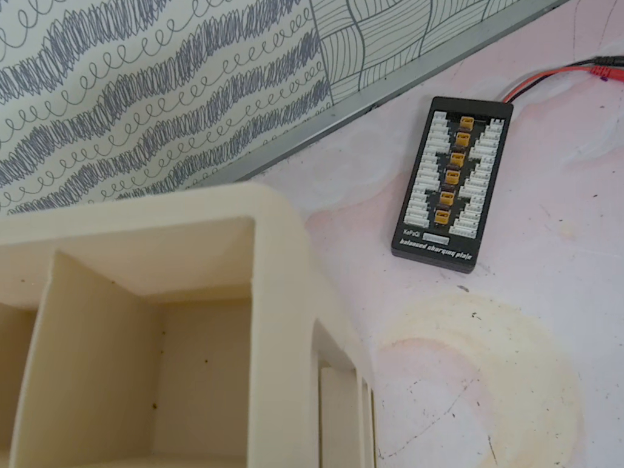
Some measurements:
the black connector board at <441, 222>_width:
7 cm
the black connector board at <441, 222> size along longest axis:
14 cm
